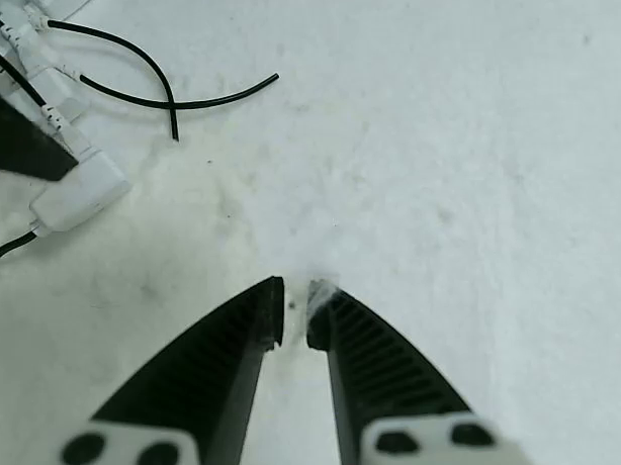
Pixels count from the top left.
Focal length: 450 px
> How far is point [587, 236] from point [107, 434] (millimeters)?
Close to 260 mm.
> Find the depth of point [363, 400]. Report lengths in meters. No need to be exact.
Roughly 0.09 m from the viewpoint.
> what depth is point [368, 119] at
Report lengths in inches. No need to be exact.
The depth is 11 in.
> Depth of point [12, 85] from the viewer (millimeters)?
267 mm.
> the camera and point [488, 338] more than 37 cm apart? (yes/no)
No
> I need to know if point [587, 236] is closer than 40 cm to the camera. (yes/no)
Yes
